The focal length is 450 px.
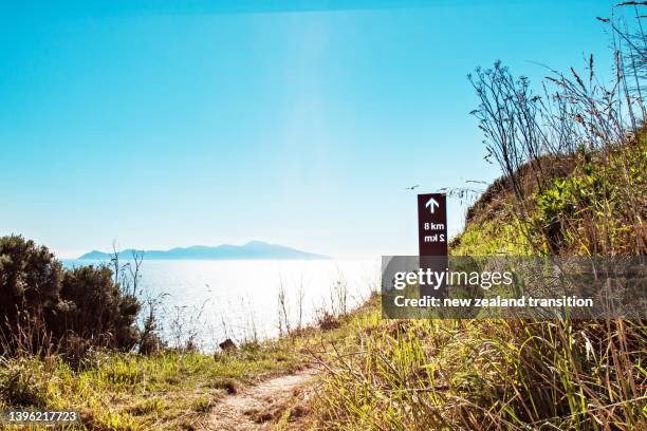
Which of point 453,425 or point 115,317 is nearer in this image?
point 453,425

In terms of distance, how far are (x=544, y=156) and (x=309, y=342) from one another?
471 centimetres

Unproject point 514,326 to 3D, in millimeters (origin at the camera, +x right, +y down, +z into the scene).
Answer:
(1025, 599, 2406)

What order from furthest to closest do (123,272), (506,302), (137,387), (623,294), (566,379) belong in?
1. (123,272)
2. (137,387)
3. (506,302)
4. (623,294)
5. (566,379)

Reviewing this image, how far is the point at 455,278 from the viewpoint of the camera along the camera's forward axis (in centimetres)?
486

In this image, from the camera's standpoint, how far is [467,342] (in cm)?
242

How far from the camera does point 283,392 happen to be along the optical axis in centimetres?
485

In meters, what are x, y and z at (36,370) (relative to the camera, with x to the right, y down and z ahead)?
(-2.86, 1.54, 4.46)

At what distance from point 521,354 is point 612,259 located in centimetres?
69

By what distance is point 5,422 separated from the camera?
3.44m

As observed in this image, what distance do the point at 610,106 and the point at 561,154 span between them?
1665 mm

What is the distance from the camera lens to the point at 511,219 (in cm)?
467

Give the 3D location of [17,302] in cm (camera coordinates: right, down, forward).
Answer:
(-464, 132, 679)

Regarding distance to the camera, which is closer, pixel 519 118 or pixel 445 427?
pixel 445 427

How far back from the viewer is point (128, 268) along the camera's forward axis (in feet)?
24.9

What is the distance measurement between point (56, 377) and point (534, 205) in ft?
16.2

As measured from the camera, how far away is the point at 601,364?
1.85m

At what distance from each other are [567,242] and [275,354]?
5088 millimetres

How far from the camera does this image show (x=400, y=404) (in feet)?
7.87

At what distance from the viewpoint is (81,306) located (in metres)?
8.02

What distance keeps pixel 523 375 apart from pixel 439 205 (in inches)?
159

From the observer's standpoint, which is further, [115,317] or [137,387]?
[115,317]

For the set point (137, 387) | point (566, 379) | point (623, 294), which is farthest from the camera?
point (137, 387)
